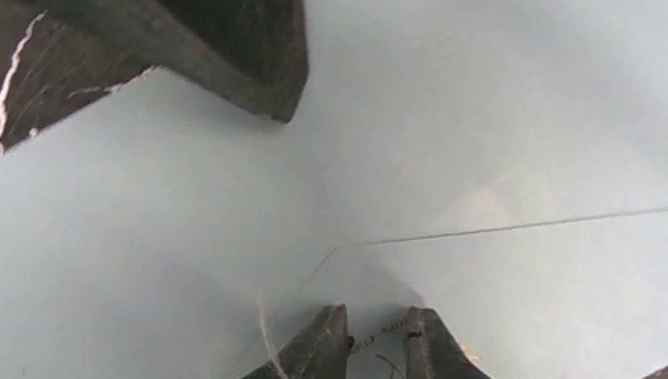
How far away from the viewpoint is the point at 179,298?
15.3 centimetres

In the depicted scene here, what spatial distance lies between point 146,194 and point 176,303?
0.080ft

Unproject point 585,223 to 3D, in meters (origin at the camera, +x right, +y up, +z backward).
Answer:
(0.055, -0.007, -0.146)

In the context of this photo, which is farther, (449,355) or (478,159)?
(478,159)

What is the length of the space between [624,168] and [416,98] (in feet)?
0.155

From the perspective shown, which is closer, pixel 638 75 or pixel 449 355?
pixel 449 355

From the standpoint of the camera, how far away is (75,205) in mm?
153

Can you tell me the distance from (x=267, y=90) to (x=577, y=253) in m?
0.075

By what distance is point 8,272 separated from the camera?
6.12 inches

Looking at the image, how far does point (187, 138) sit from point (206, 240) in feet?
0.072

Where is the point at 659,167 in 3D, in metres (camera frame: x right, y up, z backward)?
(0.070, 0.005, -0.144)

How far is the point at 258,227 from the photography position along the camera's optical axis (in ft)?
0.494

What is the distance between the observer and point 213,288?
153 mm

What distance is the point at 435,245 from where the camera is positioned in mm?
148

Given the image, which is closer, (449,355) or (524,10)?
(449,355)

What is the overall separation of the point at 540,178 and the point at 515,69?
23 millimetres

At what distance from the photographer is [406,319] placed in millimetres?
150

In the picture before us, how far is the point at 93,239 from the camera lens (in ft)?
0.503

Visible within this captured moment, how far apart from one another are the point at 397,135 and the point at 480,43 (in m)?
0.025

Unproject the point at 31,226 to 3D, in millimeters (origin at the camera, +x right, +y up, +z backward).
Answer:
(-64, -8, -154)

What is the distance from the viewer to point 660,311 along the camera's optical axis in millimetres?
147
